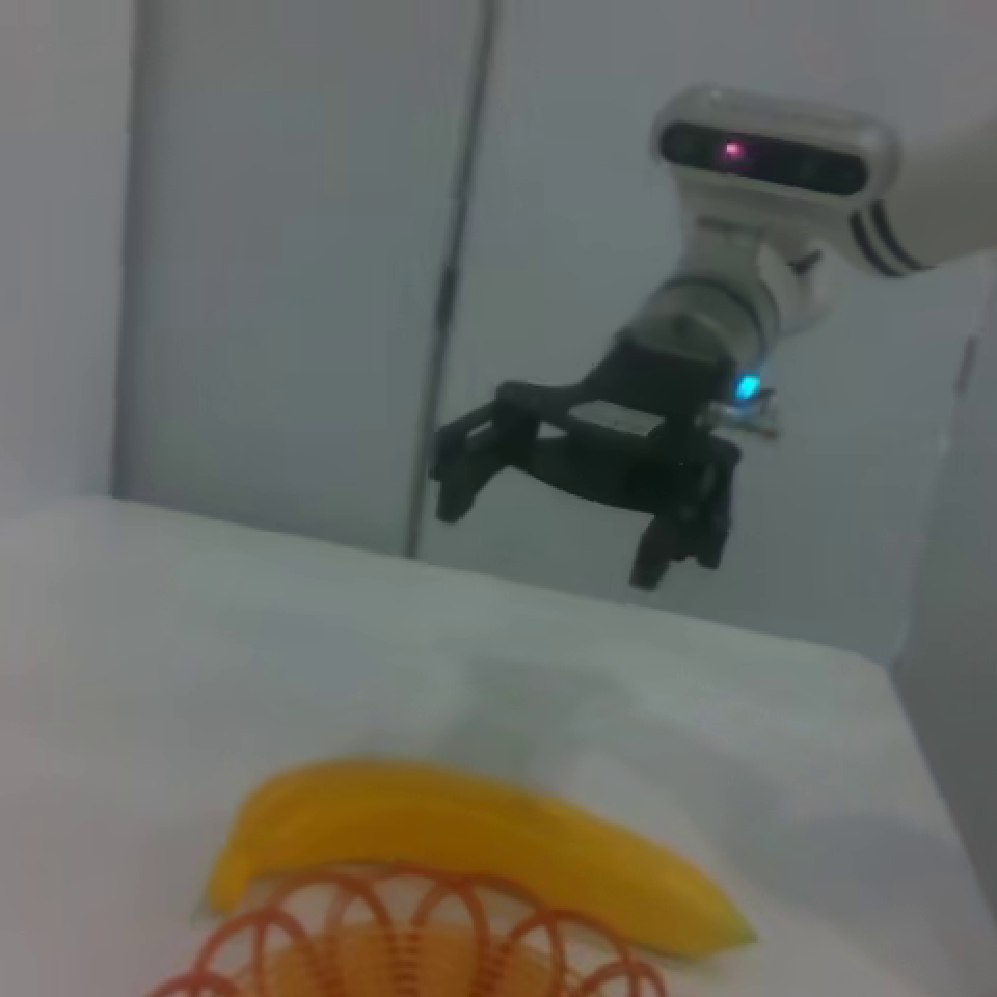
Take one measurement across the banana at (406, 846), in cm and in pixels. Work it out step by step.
Actual size ≈ 17.2 cm
Endpoints: (230, 829), (706, 875)
Apparent size = sqrt((706 - 230)^2 + (875 - 829)^2) = 478 px
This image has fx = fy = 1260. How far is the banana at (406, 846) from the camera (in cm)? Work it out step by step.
Distance = focal length * actual size / apparent size = 1260 * 17.2 / 478 = 45.3 cm
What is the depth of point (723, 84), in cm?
80.3
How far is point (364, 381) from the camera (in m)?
0.896
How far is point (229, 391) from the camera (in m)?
0.923
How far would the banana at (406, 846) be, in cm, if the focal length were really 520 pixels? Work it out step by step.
Distance = focal length * actual size / apparent size = 520 * 17.2 / 478 = 18.7 cm
